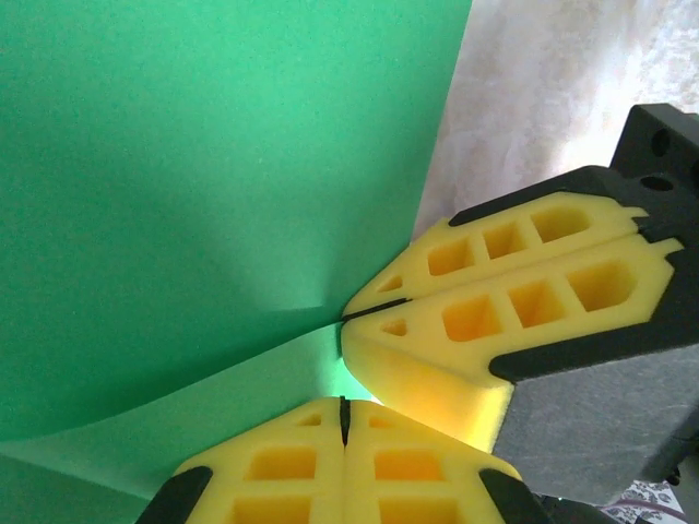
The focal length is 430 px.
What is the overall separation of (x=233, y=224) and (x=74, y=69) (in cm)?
3.1

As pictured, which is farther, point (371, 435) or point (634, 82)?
point (634, 82)

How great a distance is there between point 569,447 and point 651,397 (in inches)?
0.70

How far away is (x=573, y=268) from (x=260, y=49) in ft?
0.222

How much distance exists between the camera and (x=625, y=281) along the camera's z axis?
77 mm

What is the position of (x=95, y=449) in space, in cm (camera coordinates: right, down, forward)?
(-3.5, 2.6, 6.0)

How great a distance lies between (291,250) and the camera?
0.279 ft

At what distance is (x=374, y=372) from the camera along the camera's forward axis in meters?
0.094

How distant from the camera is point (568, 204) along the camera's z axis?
95 mm

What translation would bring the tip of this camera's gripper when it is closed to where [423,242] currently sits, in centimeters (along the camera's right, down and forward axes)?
(1.9, -4.0, 1.3)

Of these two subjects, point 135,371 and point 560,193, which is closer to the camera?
point 135,371

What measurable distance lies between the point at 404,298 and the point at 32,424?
6.9 cm

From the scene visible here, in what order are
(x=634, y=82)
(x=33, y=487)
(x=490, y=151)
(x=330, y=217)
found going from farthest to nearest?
(x=634, y=82)
(x=490, y=151)
(x=330, y=217)
(x=33, y=487)

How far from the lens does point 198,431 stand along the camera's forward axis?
0.069 m

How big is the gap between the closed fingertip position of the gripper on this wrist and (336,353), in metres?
0.016

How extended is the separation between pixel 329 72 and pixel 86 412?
69 millimetres

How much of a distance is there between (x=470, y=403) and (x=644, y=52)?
8.44 inches

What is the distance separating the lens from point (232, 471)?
64 mm

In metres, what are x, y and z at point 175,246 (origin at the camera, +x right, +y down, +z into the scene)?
(-0.026, -0.003, 0.067)

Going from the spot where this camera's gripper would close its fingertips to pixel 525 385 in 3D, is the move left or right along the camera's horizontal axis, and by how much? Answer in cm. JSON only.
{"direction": "right", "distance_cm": 2.9}

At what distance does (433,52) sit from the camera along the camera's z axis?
9.5 cm

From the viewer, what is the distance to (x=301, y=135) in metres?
0.078

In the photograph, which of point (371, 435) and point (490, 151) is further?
point (490, 151)

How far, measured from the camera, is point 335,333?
10.0cm

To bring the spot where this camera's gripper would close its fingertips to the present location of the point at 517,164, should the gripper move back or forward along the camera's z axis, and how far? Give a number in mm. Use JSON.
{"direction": "forward", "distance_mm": 50}

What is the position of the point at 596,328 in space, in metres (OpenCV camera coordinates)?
(0.041, 0.010, 0.069)

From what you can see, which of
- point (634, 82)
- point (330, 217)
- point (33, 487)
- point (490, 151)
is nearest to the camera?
point (33, 487)
